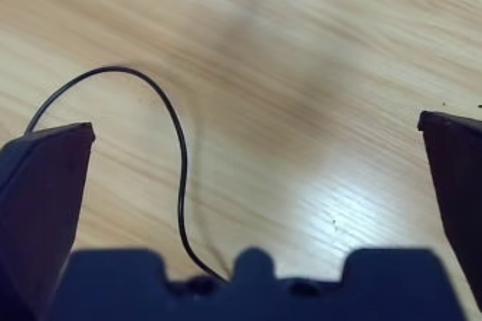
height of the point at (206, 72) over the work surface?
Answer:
0.0 cm
